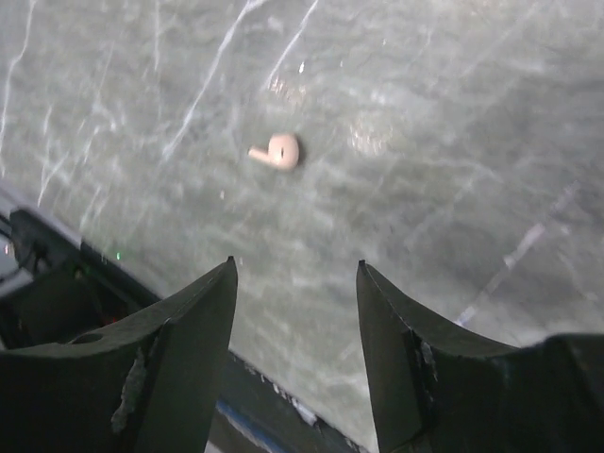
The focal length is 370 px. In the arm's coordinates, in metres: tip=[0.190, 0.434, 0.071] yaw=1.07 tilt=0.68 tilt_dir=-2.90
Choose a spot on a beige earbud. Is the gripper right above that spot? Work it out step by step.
Beige earbud: pixel (281, 156)
Spot straight below the gripper: (349, 225)
Gap right in the image ≈ -0.032 m
Gap up in the image ≈ 0.035 m
Image right, in the arm's axes = (cos(yaw), sin(yaw)) = (cos(1.07), sin(1.07)) = (0.480, 0.877)
Image up, in the arm's axes = (-sin(yaw), cos(yaw)) = (-0.877, 0.480)
Move = gap right × image right + gap up × image up = -0.032 × (0.480, 0.877) + 0.035 × (-0.877, 0.480) = (-0.046, -0.011) m
New position = tip + move = (0.190, 0.434) + (-0.046, -0.011) = (0.144, 0.423) m
Distance to move = √((-0.046)² + (-0.011)²) = 0.047 m
Lined up (within 0.02 m)? 0.047 ≥ 0.02, so no
